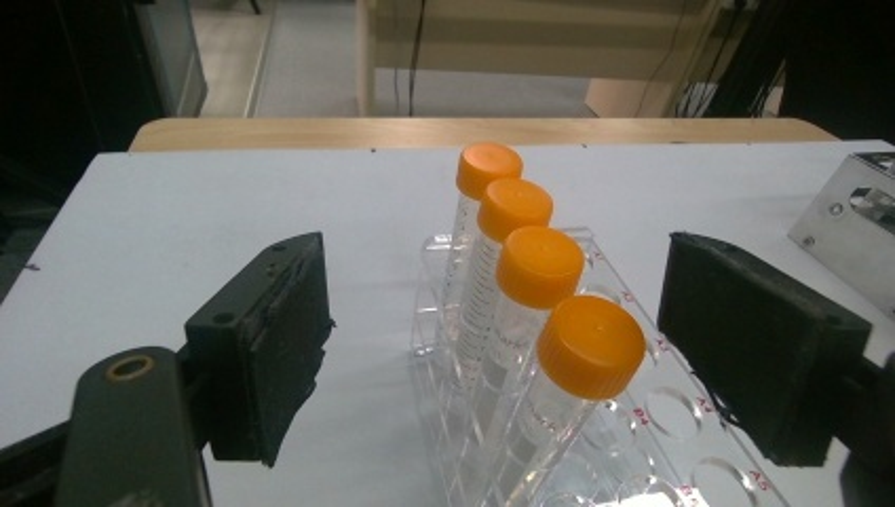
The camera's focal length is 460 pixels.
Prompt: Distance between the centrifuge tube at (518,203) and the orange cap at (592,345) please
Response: 1.9 inches

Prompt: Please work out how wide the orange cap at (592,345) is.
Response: 0.7 inches

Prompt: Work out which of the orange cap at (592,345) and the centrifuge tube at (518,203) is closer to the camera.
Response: the orange cap

